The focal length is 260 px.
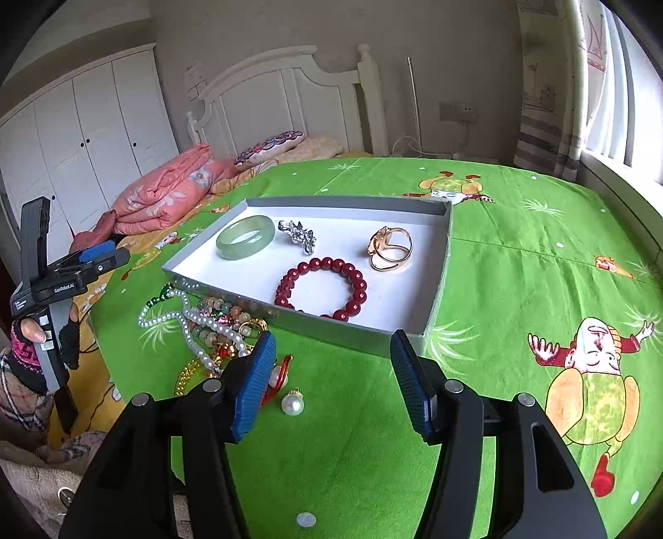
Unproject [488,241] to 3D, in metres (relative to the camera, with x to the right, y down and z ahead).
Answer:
(0.159, -0.034, 0.227)

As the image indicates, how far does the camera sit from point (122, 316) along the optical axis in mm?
254

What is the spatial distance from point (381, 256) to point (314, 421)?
0.150m

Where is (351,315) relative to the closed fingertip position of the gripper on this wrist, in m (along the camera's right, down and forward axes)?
(0.012, -0.007, 0.055)

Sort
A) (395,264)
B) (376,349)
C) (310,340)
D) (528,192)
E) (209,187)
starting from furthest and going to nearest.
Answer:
1. (209,187)
2. (528,192)
3. (395,264)
4. (310,340)
5. (376,349)

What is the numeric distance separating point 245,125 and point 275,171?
1.130 meters

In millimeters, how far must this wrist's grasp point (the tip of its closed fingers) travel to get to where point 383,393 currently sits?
46

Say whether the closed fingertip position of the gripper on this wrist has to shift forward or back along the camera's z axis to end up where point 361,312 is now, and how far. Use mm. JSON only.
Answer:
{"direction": "forward", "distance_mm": 61}

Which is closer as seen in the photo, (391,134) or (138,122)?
(391,134)

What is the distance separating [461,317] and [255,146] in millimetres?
1181

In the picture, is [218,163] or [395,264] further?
[218,163]

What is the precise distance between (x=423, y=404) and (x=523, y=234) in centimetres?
25.2

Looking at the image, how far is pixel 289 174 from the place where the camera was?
531 millimetres

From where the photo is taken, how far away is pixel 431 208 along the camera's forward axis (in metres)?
0.248

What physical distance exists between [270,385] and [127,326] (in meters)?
0.231

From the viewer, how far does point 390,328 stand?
6.84 inches

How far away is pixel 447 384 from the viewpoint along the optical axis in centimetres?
7.4

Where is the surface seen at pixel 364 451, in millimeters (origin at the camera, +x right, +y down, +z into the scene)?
(17, 96, 114)

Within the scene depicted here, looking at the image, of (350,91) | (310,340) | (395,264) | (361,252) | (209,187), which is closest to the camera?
(310,340)

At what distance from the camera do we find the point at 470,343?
15.0cm

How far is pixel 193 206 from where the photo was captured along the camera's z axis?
1110 millimetres

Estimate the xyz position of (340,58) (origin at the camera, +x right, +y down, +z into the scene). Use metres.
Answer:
(0.034, -1.030, 0.899)

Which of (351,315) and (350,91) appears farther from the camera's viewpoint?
(350,91)

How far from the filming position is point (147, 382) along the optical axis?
0.169 meters

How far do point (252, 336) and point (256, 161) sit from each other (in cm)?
103.9

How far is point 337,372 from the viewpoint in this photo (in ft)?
0.516

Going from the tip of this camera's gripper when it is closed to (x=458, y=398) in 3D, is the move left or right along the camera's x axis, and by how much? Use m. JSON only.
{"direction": "right", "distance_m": 0.038}
